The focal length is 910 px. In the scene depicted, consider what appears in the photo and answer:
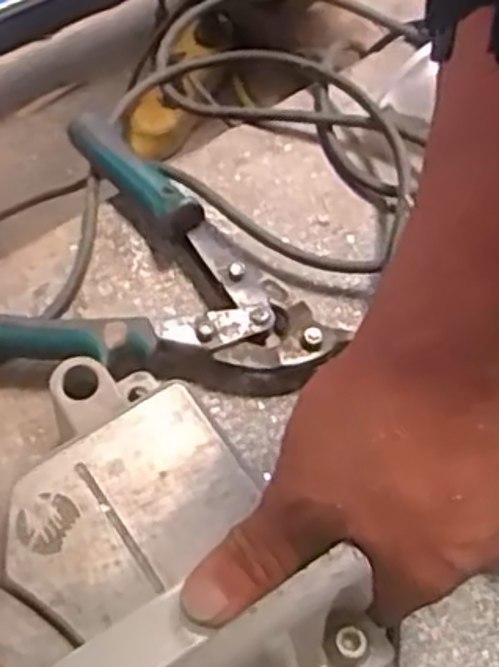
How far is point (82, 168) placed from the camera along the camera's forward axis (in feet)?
2.918

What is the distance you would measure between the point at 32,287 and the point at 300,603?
0.262 m

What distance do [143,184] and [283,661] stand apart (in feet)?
0.962

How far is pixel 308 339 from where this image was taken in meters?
0.449

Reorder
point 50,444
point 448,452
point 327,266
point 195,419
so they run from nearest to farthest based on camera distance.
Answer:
point 448,452 → point 195,419 → point 50,444 → point 327,266

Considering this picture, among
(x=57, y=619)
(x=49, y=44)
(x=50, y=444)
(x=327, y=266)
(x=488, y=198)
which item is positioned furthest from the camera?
(x=49, y=44)

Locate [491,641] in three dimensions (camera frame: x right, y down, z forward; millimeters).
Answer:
(108, 138, 408)

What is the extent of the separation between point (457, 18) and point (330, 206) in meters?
0.256

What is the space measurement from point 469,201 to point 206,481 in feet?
0.524

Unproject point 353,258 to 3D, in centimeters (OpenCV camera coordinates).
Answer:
(5.7, -4.1, 50.1)

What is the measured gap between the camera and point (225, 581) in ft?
0.977

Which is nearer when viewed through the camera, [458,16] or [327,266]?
[458,16]

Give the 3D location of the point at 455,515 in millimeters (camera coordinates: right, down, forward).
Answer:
(64, 57, 284)

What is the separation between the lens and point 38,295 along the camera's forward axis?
18.76 inches

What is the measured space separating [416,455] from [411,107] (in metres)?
0.293

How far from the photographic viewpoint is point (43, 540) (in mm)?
338

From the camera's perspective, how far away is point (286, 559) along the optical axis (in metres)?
0.294

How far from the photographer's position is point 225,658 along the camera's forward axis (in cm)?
26.7

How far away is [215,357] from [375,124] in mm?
174

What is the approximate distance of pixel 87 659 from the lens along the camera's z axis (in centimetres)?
31.9

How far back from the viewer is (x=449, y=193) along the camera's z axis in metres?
0.253

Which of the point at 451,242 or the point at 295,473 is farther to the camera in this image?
the point at 295,473

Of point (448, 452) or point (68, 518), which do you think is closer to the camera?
point (448, 452)
